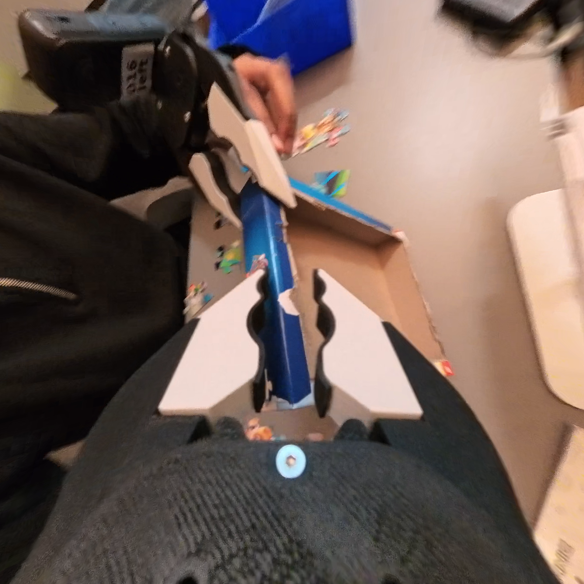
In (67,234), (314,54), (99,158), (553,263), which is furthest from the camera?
(314,54)

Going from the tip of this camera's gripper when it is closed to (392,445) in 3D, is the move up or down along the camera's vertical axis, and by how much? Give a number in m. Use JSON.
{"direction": "down", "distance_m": 0.050}

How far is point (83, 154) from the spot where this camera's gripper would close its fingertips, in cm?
41.5

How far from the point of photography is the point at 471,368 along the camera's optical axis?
10.97 inches

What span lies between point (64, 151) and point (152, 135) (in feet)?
0.389

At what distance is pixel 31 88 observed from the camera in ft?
7.786

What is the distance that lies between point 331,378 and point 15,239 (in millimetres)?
437

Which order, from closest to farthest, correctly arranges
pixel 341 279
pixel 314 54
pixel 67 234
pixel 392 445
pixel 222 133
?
pixel 392 445 < pixel 222 133 < pixel 341 279 < pixel 67 234 < pixel 314 54

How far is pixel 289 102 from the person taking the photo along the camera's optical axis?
19.4cm

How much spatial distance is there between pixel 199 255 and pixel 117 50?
35.3 centimetres

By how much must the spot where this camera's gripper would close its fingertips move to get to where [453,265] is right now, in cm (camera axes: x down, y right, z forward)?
(-1.9, 19.8, 14.9)

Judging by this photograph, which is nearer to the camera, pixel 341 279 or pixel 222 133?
pixel 222 133

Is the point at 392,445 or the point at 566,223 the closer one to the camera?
the point at 392,445

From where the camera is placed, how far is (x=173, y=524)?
42 millimetres

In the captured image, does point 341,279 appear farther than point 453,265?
No

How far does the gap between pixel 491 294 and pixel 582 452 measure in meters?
0.160

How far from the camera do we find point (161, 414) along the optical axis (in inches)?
2.45

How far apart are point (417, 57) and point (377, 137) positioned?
0.123 metres

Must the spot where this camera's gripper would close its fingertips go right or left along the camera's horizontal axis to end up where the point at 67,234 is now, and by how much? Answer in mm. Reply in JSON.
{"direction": "left", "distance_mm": 317}

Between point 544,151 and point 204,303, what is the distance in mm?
528

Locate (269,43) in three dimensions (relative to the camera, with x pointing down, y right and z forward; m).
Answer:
(-0.404, -0.037, 0.398)

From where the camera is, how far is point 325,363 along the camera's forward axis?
0.076m

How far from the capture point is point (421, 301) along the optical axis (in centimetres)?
25.0

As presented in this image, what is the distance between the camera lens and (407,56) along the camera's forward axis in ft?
1.202

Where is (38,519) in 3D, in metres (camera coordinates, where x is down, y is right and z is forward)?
(0.272, -0.302, 0.292)

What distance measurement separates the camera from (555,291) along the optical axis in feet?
0.834

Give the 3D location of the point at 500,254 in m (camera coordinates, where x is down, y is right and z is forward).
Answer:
(-0.043, 0.241, 0.283)
